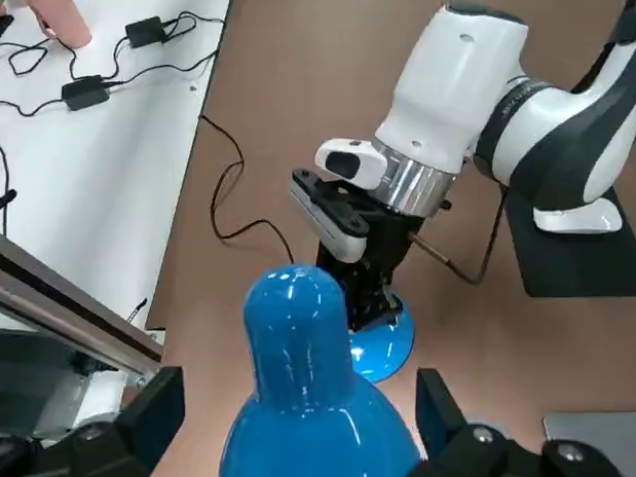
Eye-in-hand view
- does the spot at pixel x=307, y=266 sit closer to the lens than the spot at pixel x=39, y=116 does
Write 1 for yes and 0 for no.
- 1
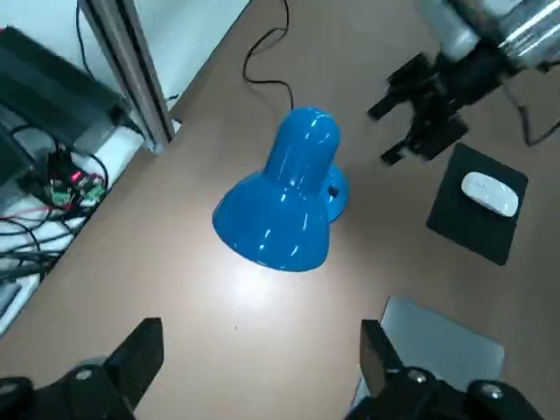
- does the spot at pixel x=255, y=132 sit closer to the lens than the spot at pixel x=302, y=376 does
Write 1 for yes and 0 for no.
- 0
